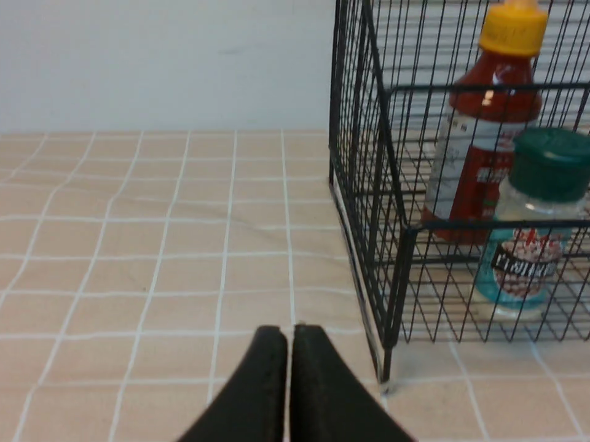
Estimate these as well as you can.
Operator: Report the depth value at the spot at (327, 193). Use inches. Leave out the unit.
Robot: 19.3
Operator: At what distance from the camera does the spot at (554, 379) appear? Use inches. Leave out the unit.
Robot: 12.5
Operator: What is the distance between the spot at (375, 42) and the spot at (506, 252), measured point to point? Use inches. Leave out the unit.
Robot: 5.1
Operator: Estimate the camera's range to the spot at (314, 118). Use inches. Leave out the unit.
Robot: 23.5
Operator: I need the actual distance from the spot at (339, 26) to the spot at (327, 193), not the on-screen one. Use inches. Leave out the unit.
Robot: 5.5
